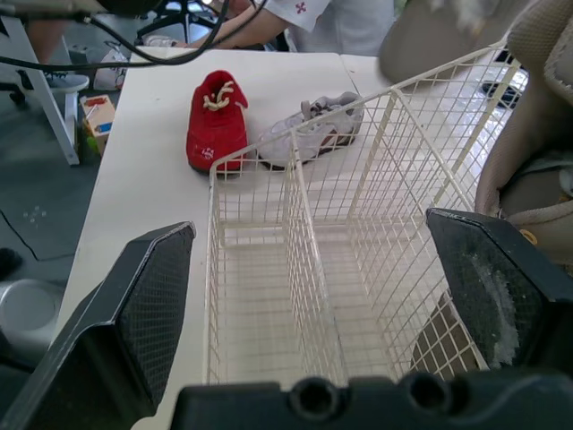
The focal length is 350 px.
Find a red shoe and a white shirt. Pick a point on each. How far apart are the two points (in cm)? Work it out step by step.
Red shoe: at (218, 130), depth ≈ 42.5 cm
White shirt: at (345, 33), depth ≈ 83.4 cm
Gap across the image ≈ 39.9 cm
Depth gap = 83.4 − 42.5 = 40.9 cm
Distance = √(gap across the image² + depth gap²) = √(39.9² + 40.9²) = 57.1 cm
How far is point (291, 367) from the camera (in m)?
0.289
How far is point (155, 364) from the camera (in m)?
0.069
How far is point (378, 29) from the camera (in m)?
0.835
